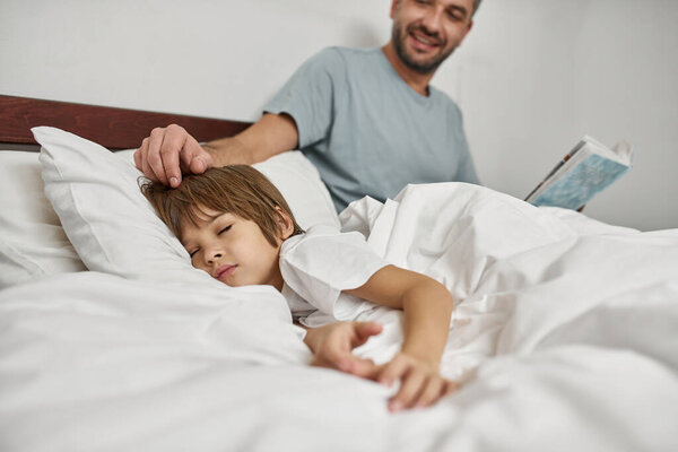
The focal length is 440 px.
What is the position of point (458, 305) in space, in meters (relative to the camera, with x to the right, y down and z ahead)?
(0.18, 0.12, 0.65)

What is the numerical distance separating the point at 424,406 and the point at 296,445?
0.14m

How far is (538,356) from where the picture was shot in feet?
1.29

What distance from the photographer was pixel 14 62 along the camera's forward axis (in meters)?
0.94

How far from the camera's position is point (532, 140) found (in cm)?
209

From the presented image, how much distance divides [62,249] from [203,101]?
0.69m

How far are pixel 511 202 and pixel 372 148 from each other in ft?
2.23

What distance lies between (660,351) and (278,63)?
1329 millimetres

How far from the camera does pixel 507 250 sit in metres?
0.68

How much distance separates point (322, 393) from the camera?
0.36 metres

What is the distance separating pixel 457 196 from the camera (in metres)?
0.82

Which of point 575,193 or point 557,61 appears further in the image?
point 557,61

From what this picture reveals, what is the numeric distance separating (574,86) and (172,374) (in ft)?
7.28

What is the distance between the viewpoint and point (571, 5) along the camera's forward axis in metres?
2.01

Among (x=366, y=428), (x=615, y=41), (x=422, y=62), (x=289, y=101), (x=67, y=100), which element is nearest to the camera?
(x=366, y=428)

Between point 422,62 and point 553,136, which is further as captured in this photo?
point 553,136

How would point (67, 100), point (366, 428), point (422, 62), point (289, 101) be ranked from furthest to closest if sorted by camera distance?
point (422, 62) > point (289, 101) > point (67, 100) > point (366, 428)

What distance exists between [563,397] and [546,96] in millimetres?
2054

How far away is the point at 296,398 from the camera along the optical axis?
0.34m

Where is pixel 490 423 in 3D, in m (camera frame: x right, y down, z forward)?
(0.11, 0.14, 0.32)

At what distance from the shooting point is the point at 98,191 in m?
0.66

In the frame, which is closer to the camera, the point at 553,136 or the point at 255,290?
the point at 255,290

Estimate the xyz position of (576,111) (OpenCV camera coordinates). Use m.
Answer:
(1.12, -0.54, 2.05)
